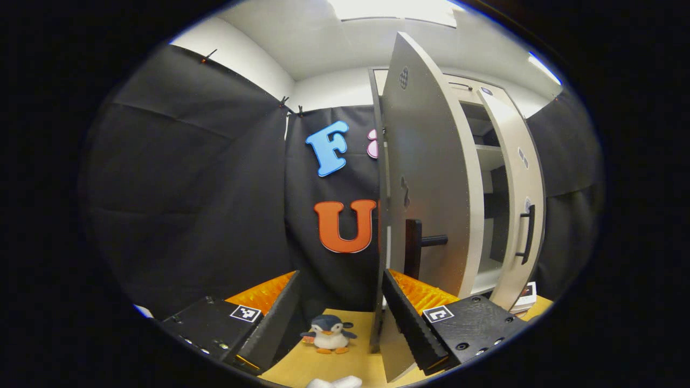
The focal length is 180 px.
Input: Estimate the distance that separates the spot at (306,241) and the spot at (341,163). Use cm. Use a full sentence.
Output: In the real scene, the spot at (306,241) and the spot at (341,163) are separated by 52.4cm, point to point.
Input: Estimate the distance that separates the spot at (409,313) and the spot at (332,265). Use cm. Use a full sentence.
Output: In the real scene, the spot at (409,313) and the spot at (332,265) are separated by 88.7cm, point to point.
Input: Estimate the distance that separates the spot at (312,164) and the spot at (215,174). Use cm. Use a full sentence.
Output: In the real scene, the spot at (312,164) and the spot at (215,174) are separated by 55.4cm, point to point.
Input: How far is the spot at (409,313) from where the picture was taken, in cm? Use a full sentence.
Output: From the viewpoint of this photo, the spot at (409,313) is 7.4cm away.
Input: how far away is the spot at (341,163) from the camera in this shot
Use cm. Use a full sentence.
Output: From where the picture was taken, the spot at (341,163) is about 92.6cm away.
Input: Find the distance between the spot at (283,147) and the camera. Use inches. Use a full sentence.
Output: Relative to the camera, the spot at (283,147) sits at a depth of 35.2in.
